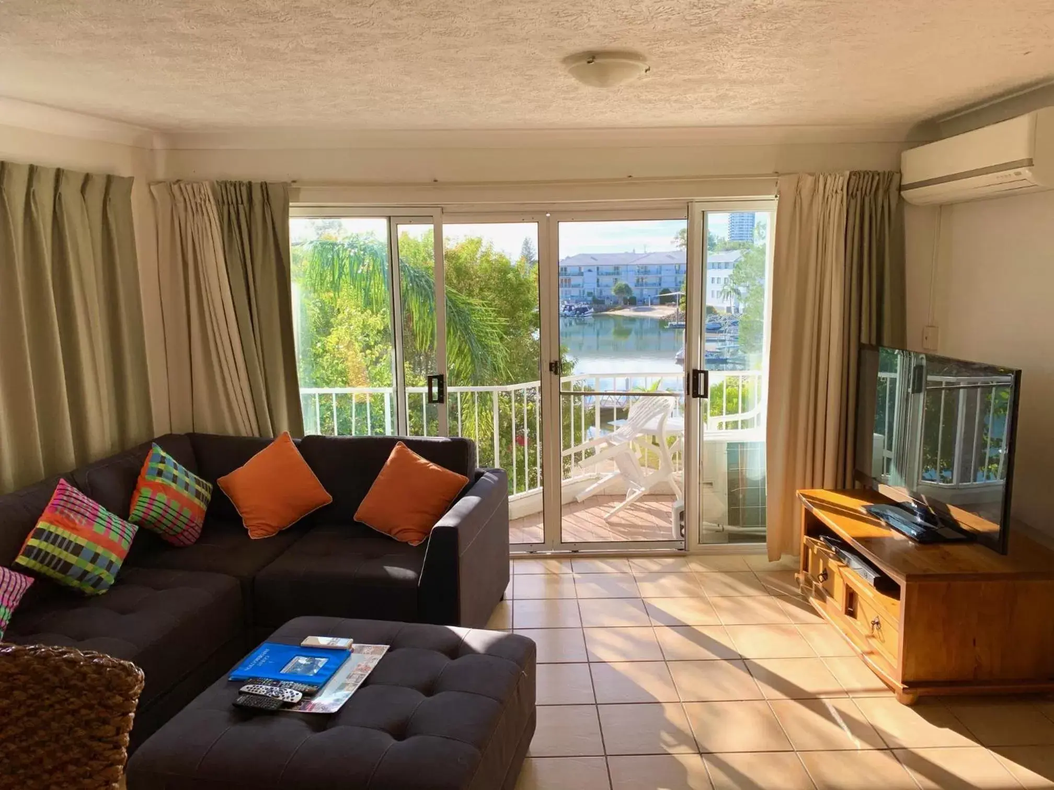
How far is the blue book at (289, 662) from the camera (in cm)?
234.4
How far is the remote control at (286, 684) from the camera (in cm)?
221.5
